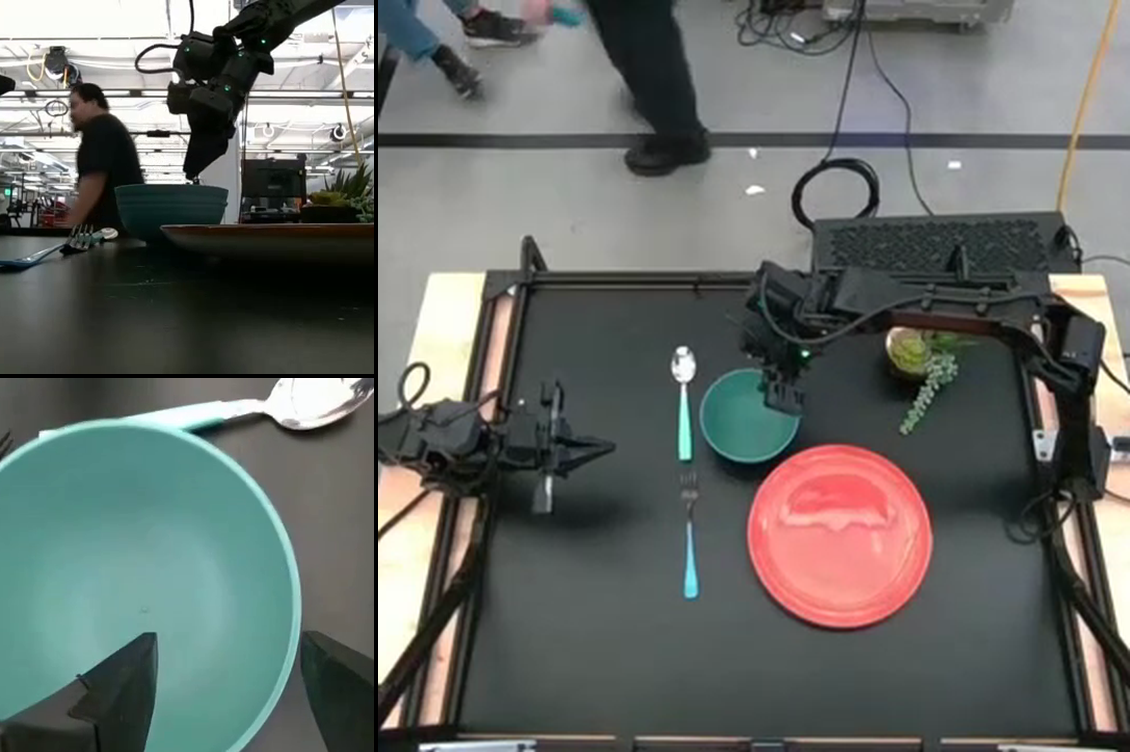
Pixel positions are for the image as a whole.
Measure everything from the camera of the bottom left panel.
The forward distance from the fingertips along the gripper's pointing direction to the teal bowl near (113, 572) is 0.102 metres.
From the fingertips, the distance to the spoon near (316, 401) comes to 0.167 metres.
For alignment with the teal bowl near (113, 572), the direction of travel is left.
